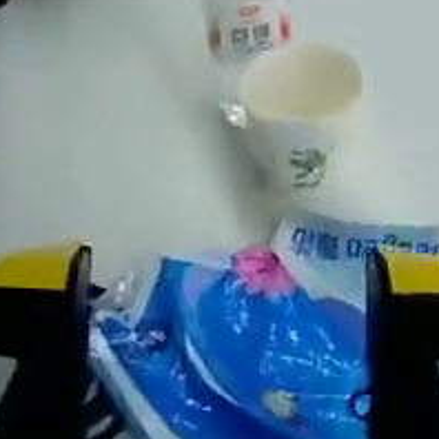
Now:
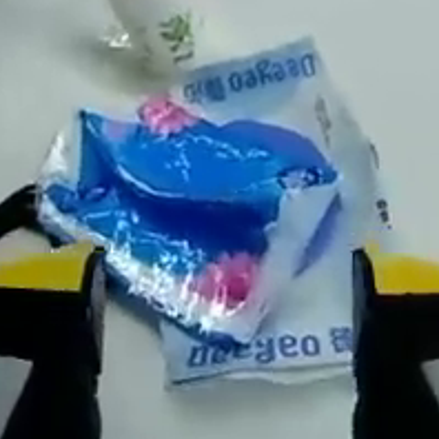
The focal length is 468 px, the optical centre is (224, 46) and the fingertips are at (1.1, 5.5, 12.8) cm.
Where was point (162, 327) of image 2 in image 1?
out of view
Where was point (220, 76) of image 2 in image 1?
[339, 236]
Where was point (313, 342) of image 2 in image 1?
out of view
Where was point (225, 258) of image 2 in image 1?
out of view
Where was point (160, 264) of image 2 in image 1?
out of view
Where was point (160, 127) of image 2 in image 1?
[250, 281]
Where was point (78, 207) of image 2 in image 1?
[130, 347]
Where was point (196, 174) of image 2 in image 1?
[265, 371]
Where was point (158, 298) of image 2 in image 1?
out of view
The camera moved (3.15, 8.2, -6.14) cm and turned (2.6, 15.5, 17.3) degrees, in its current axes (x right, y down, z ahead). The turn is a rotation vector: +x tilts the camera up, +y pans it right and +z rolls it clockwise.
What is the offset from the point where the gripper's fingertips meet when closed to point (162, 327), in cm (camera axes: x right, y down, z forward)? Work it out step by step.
In image 1: out of view, so can't triangulate
Depth by eye ≈ 18.3 cm
Right of the camera ≈ -2.8 cm
Down from the camera ≈ 12.7 cm
Offset = (right, down, depth) - fingertips = (-2.8, 12.7, 18.3) - (1.1, 5.5, 12.8) = (-3.9, 7.2, 5.5) cm
Between the fingers? no
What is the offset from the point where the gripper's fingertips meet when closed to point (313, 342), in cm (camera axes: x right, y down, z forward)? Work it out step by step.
In image 1: out of view, so can't triangulate
Depth by eye ≈ 16.4 cm
Right of the camera ≈ 3.7 cm
Down from the camera ≈ 12.4 cm
Offset = (right, down, depth) - fingertips = (3.7, 12.4, 16.4) - (1.1, 5.5, 12.8) = (2.6, 6.9, 3.6) cm
Between the fingers? no
